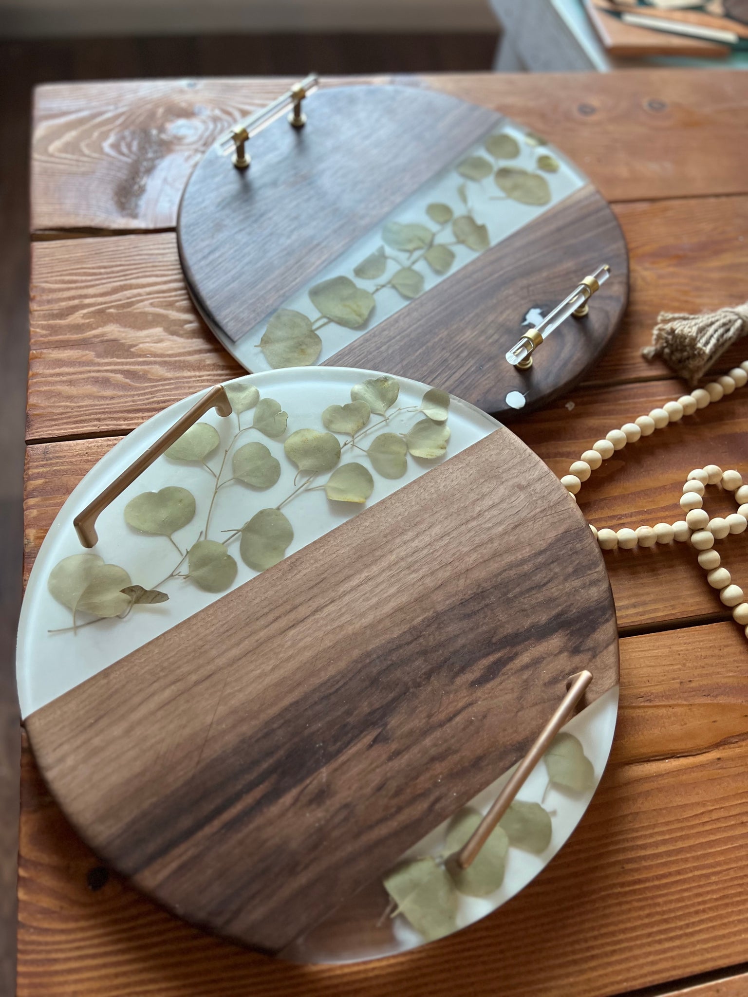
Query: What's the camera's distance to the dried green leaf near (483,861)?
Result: approximately 687 millimetres
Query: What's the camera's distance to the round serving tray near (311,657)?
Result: approximately 731 millimetres
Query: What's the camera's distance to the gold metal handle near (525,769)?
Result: approximately 677 millimetres
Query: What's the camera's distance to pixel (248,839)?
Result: approximately 680 millimetres
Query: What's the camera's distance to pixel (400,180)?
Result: approximately 950 millimetres
